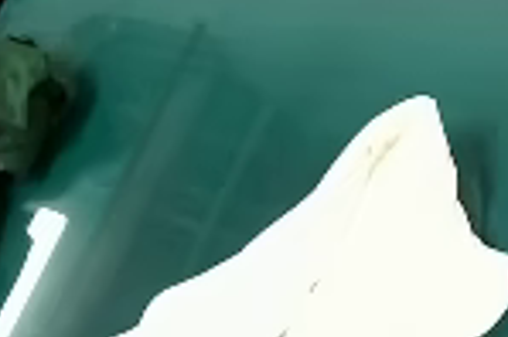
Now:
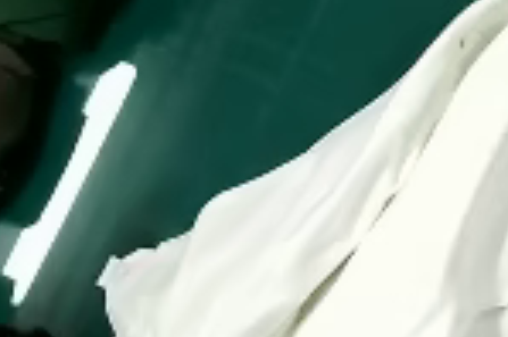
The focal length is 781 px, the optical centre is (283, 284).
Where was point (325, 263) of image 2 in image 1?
out of view
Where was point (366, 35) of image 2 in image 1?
[287, 154]
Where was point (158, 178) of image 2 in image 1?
[105, 286]
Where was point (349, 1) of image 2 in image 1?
[271, 128]
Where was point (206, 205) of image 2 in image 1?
[151, 302]
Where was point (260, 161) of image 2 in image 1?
[199, 264]
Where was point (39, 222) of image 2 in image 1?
out of view
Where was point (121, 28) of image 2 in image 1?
[67, 160]
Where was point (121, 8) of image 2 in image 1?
[67, 143]
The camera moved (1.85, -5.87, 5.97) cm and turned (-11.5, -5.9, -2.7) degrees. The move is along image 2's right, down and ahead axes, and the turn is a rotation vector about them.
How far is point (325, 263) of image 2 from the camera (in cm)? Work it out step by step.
In image 1: out of view, so can't triangulate
Depth by eye ≈ 52.8 cm
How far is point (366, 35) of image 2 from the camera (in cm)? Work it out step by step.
In image 1: (287, 154)
Lens distortion: small
Corrected for the turn = (287, 154) rotated by (11.5, 5.9, 2.7) degrees = (381, -14)
Parallax in y = -14 - 35 = -49 px
Pixels from centre = -14 - 284 = -298 px
Depth = (focal length × move down - pixels from centre × move ahead) / parallax = (781 × (-5.87) - (-298) × 5.97) / (-49) = (-4584.47 - (-1779.06)) / (-49) = -2805.41 / (-49) = 57.3 cm
